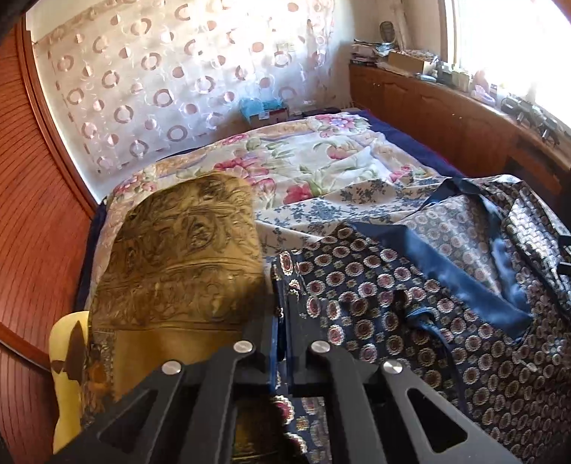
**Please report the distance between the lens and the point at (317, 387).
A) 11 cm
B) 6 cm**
B

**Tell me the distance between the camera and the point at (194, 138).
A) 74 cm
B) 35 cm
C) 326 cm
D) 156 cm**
D

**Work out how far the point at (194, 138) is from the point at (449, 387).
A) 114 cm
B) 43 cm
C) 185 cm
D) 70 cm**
C

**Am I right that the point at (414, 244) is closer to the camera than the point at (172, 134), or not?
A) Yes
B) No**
A

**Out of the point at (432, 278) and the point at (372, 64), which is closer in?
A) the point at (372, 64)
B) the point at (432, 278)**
B

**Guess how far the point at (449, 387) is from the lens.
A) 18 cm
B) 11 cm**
B

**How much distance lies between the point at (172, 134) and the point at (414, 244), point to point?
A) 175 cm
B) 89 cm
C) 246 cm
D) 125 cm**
A

